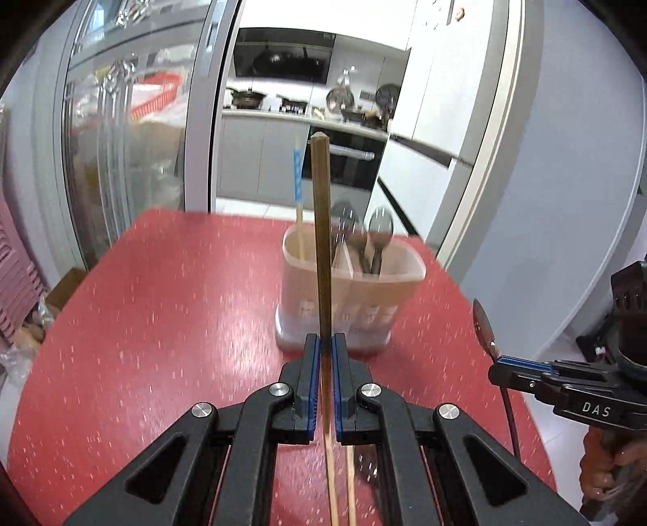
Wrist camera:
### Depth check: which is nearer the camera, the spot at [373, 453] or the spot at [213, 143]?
spot at [373, 453]

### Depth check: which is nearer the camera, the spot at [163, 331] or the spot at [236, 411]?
spot at [236, 411]

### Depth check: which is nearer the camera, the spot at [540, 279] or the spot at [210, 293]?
spot at [210, 293]

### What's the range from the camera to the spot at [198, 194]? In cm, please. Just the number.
53.7

